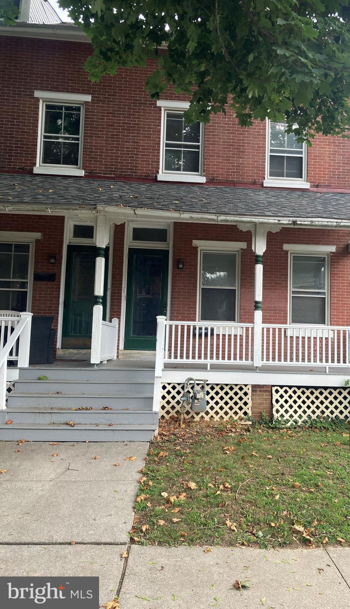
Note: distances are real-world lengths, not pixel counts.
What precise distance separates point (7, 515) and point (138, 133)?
824cm

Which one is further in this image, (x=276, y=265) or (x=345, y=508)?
(x=276, y=265)

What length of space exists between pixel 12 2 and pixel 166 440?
1012cm

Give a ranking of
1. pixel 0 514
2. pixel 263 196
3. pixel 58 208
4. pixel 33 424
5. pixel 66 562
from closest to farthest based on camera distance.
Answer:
1. pixel 66 562
2. pixel 0 514
3. pixel 33 424
4. pixel 58 208
5. pixel 263 196

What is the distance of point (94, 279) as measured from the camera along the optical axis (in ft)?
29.5

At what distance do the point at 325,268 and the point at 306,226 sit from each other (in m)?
2.13

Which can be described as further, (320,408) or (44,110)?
(44,110)

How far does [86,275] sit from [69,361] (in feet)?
6.49

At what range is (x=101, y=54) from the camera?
5.66m

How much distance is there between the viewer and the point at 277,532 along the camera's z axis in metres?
3.44

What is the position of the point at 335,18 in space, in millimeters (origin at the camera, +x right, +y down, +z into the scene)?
(1794, -3204, 4473)

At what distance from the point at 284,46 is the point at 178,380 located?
5.14m

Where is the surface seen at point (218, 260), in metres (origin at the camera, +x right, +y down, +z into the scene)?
(1.01, -1.02, 9.19)

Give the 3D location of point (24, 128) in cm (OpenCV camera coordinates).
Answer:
(-348, -407, 923)

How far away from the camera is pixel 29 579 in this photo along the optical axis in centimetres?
276

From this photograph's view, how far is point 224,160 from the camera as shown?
944 centimetres

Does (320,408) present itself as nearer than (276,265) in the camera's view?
Yes

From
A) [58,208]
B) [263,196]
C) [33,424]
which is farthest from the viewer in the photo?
[263,196]

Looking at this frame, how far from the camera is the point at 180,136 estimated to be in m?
9.55

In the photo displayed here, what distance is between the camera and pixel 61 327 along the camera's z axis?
878cm

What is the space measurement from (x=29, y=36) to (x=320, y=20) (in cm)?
758

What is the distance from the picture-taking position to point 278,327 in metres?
7.31

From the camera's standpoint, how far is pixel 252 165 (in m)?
9.49
